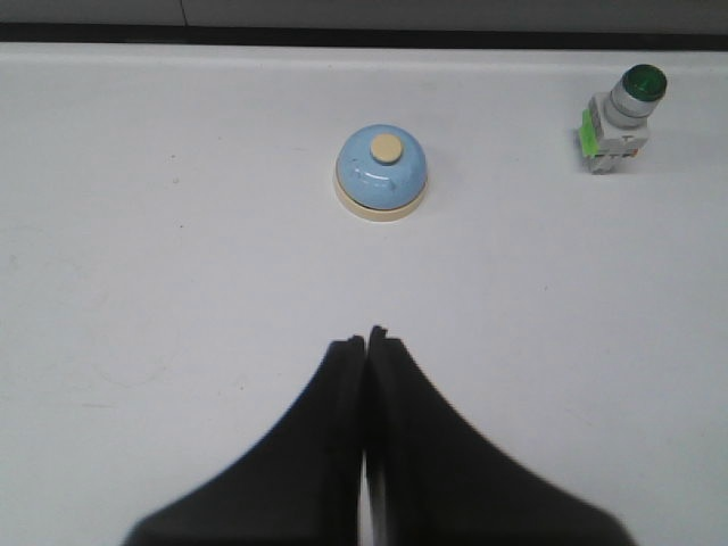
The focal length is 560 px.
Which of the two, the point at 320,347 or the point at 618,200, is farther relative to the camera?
the point at 618,200

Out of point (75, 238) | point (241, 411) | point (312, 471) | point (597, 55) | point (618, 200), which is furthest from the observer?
point (597, 55)

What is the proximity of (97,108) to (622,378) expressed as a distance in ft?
1.258

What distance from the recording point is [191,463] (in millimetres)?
302

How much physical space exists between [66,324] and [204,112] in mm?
166

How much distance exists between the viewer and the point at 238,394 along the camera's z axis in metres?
0.318

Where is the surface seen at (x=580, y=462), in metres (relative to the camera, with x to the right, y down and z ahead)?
(0.122, 0.122, 0.318)

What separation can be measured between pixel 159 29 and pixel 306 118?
5.15 inches

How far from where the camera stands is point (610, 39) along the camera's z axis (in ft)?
1.460

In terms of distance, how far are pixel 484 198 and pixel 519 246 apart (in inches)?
1.61

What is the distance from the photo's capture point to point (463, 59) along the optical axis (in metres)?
0.432

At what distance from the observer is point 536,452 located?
12.54 inches

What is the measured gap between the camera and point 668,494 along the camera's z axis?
315mm

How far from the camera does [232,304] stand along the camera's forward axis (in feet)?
1.112

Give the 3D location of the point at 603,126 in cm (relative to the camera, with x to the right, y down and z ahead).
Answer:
(15.2, -7.7, 35.9)

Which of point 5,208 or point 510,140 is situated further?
point 510,140

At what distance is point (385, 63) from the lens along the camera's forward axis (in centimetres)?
42.4

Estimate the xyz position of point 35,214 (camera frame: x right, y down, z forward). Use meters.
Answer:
(-0.205, -0.021, 0.350)

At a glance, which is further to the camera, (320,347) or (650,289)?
(650,289)

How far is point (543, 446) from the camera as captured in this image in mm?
320

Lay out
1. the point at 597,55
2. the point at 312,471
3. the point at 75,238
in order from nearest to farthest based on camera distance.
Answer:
the point at 312,471
the point at 75,238
the point at 597,55

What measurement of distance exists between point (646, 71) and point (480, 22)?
0.454 feet

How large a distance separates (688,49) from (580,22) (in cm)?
10.2
